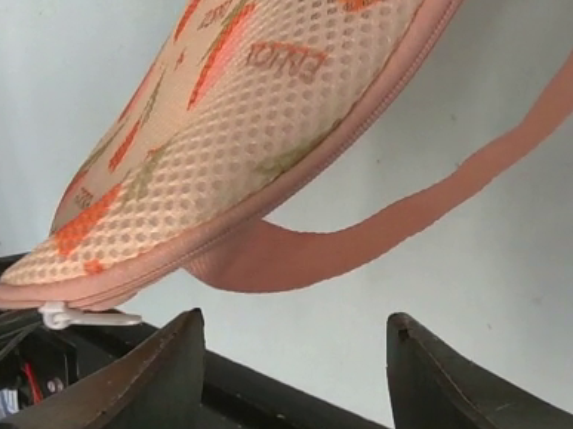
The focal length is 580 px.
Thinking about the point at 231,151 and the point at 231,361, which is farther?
the point at 231,361

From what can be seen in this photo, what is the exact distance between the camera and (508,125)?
0.234 m

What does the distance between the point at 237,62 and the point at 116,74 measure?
296 mm

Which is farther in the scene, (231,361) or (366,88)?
(231,361)

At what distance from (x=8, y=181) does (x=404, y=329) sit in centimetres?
49.5

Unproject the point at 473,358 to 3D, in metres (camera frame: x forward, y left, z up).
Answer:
(0.254, -0.084, -0.065)

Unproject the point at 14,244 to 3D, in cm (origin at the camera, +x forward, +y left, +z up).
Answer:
(54.0, 25.3, -2.9)

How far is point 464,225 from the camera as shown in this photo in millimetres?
250

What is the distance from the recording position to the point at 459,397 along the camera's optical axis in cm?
8.6

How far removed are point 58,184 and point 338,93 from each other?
403 mm

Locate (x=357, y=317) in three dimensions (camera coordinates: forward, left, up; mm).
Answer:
(293, -36, -53)

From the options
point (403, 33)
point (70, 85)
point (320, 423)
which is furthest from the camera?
point (70, 85)

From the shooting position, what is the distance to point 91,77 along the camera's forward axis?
423 millimetres

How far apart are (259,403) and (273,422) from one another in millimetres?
14

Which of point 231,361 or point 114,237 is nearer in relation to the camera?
point 114,237

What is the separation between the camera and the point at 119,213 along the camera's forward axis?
0.131 meters

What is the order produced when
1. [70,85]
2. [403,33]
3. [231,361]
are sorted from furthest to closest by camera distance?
[70,85]
[231,361]
[403,33]

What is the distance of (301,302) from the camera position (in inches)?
12.47

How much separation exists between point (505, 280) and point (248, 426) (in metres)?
0.195

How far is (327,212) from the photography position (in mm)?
297

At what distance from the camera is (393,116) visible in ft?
0.880

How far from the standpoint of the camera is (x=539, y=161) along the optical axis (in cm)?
22.8

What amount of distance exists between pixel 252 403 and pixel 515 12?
25.7 cm
